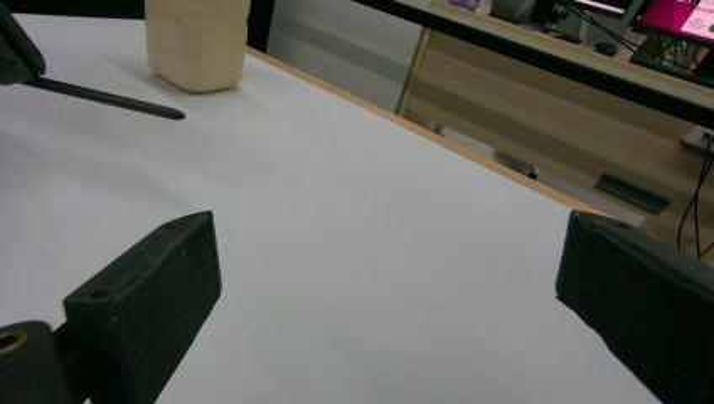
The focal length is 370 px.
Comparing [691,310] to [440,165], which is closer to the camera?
[691,310]

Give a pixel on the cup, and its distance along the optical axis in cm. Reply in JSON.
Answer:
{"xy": [197, 42], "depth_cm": 36.3}

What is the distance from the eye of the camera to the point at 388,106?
5.211 ft

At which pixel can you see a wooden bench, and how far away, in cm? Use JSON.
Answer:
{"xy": [539, 108], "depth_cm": 131.7}

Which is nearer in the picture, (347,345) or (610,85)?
(347,345)

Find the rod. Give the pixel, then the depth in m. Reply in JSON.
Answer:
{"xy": [108, 100], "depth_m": 0.231}

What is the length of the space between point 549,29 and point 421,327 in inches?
60.52

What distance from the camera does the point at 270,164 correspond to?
315 millimetres

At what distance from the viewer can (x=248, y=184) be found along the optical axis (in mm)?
281

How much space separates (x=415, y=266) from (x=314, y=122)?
0.232 m

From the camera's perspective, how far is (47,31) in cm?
43.7

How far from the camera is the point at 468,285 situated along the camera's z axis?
250 mm

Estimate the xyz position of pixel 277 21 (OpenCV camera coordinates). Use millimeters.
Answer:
(-374, -853, 1719)

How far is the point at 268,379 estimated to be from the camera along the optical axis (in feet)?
0.528

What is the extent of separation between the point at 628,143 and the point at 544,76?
1.164ft

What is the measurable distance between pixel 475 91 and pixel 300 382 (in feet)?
4.702

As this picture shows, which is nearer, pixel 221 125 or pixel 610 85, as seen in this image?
pixel 221 125

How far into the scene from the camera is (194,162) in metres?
0.286

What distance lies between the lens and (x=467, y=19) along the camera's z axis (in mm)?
1296

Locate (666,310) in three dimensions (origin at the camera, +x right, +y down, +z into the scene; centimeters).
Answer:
(5.6, 2.0, 6.6)
